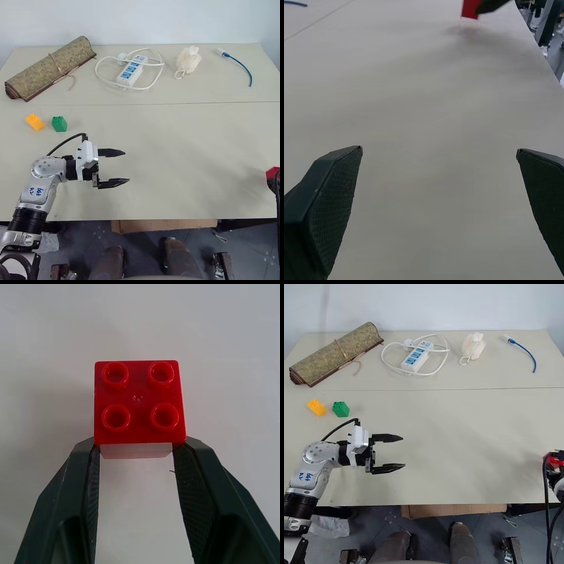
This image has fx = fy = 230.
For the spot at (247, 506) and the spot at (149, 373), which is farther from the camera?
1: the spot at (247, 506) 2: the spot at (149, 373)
2
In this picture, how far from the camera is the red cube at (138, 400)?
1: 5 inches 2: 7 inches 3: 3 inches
3
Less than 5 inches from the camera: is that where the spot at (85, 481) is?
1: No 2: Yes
2
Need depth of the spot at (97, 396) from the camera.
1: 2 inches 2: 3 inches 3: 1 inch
2
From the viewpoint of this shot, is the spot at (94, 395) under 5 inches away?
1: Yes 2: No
1
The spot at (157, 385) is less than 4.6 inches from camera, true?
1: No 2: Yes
2
